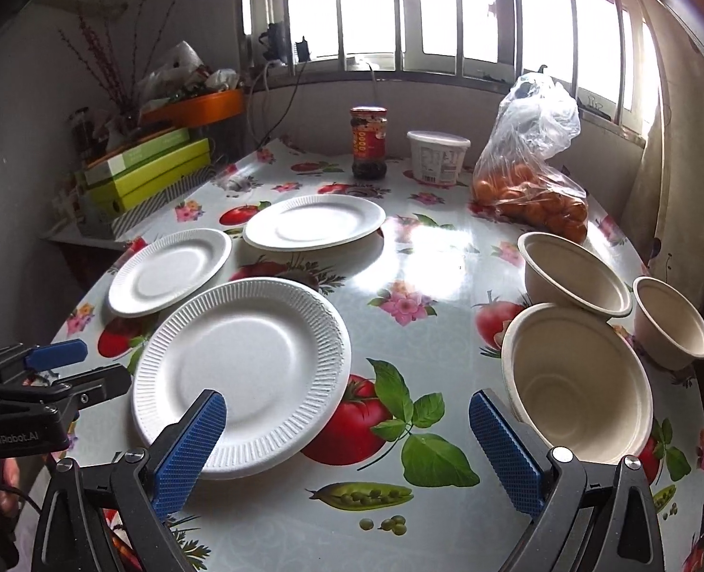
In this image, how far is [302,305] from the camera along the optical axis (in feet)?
0.752

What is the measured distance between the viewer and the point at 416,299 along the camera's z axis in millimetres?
257

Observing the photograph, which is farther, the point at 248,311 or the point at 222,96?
the point at 222,96

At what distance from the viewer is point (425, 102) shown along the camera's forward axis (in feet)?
1.861

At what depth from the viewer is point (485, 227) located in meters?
0.367

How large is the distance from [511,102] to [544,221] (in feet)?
0.641

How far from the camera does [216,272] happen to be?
28.3 cm

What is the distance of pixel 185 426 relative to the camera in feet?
0.248

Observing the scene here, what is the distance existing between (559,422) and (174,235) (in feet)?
1.594

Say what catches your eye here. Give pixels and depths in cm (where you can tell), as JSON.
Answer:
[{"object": "biggest beige bowl", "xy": [580, 389], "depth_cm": 16.4}, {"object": "small bowl", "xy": [672, 322]}, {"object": "sauce jar", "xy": [369, 144], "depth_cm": 47.3}, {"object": "white tub", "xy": [438, 156], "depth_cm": 45.4}]

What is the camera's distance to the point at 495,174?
0.399 meters

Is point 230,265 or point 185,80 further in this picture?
point 185,80

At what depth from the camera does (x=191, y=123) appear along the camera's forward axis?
1.820 ft

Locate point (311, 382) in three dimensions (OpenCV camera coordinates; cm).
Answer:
(-2.6, 6.2, 17.9)

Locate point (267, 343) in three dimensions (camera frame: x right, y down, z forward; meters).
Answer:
(-0.065, 0.043, 0.213)

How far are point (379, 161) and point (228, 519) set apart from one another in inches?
21.28

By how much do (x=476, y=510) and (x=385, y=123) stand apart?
538 millimetres

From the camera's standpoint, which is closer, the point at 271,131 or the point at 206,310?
the point at 206,310
